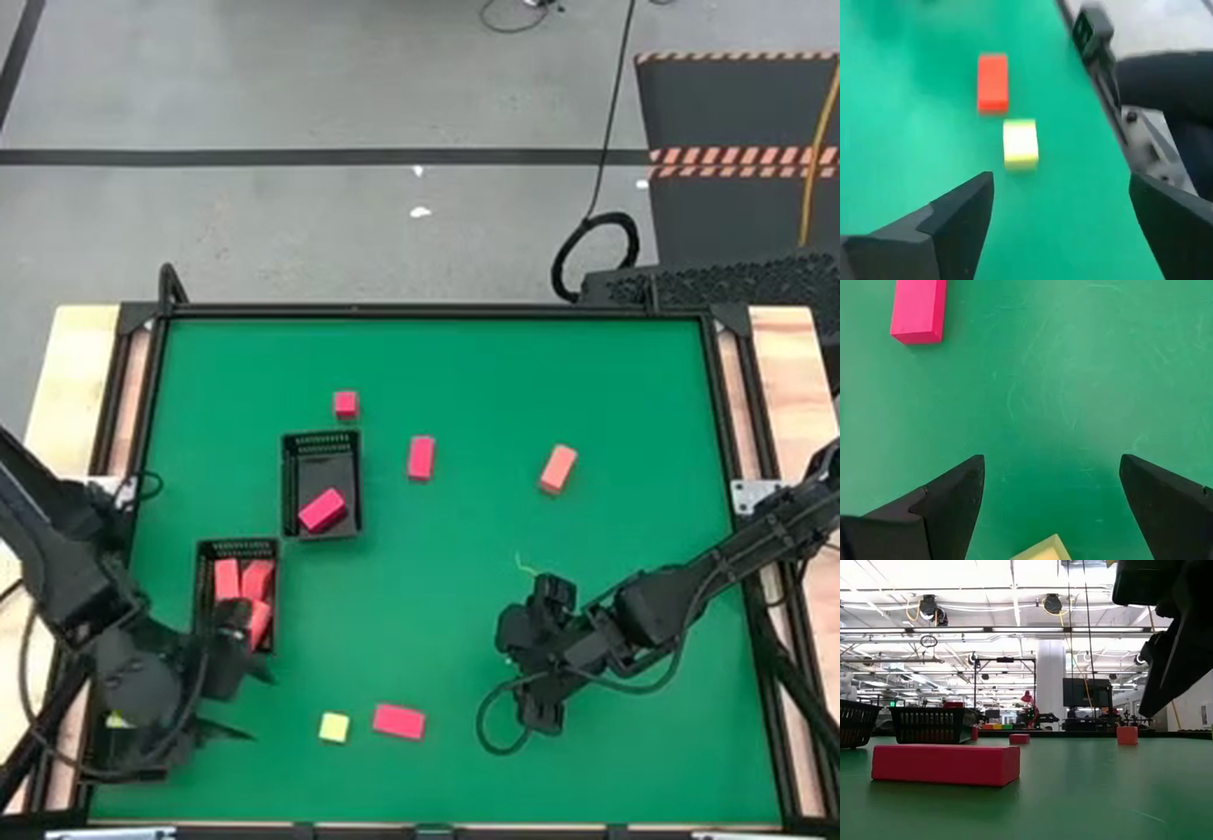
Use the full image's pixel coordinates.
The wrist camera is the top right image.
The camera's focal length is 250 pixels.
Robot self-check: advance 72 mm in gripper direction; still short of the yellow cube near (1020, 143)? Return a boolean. True
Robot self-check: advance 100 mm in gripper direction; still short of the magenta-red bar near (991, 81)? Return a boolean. True
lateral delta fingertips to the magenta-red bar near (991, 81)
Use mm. Approximately 61 mm left.
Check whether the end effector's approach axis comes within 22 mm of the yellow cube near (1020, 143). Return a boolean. False
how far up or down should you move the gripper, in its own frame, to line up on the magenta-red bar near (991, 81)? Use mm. It's 25 mm up.
